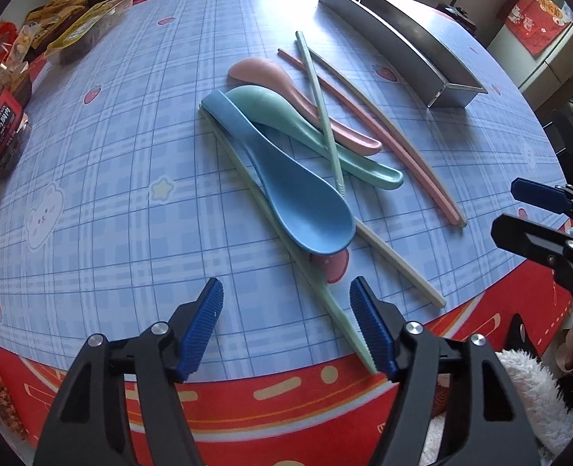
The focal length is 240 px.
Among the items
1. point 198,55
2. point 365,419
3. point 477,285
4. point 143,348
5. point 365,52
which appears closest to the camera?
point 143,348

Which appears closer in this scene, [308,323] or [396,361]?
[396,361]

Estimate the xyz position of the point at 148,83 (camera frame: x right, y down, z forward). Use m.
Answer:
(-0.133, -0.141, 0.165)

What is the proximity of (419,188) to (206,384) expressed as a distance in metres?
0.20

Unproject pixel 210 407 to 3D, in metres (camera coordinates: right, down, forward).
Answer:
(-0.047, 0.108, 0.112)

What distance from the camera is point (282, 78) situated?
0.510ft

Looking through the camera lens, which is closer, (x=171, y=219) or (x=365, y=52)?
(x=171, y=219)

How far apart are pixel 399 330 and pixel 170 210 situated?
14.2cm

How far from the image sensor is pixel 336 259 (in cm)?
14.1

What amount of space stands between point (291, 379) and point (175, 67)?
278mm

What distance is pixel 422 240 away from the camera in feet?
0.49

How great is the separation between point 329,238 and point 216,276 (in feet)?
0.22

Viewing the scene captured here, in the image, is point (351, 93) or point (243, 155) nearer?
point (243, 155)

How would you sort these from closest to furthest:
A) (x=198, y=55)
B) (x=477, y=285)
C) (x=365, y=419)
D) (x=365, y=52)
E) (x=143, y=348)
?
(x=143, y=348) → (x=365, y=419) → (x=477, y=285) → (x=198, y=55) → (x=365, y=52)

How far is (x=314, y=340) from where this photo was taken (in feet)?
0.42

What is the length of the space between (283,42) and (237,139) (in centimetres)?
15.6

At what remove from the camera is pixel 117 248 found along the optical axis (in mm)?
129

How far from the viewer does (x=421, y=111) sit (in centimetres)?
18.5

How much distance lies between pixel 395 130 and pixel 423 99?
7.8cm

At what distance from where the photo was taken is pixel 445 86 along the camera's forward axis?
0.15m

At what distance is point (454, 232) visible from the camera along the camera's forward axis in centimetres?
15.5

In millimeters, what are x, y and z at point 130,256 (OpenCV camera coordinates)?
(-101, 16, 129)

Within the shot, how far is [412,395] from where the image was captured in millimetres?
46
